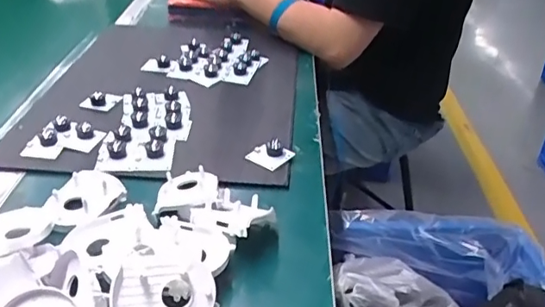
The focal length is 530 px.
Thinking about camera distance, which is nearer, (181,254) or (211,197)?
(181,254)

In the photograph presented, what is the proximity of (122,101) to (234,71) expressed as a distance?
185 mm

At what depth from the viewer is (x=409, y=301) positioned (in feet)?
1.874

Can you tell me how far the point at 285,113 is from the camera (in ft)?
2.400

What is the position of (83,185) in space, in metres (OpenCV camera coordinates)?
(-0.202, 0.035, 0.564)

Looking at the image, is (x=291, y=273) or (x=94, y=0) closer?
(x=291, y=273)

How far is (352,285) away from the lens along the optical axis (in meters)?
0.546

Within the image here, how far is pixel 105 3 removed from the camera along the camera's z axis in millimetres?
1595

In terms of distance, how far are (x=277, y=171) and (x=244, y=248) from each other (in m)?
0.133

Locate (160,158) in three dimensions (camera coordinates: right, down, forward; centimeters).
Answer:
(-13.1, 0.6, 61.9)

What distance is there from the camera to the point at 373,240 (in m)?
0.768

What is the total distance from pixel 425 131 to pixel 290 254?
2.136 ft

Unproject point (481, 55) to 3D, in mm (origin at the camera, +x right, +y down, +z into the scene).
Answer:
(625, -293, 1578)

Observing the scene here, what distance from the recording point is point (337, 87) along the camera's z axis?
101.6cm

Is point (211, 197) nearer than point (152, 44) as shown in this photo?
Yes

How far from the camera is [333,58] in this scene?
939 millimetres

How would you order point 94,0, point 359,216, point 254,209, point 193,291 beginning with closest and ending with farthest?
point 193,291 < point 254,209 < point 359,216 < point 94,0

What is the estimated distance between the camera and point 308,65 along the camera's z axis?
88.8cm

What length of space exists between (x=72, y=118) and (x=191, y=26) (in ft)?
1.048

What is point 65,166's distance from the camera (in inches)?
24.01

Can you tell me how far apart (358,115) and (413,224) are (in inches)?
11.88

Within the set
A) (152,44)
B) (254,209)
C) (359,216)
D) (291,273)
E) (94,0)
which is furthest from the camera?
(94,0)

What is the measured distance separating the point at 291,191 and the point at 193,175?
0.358 feet
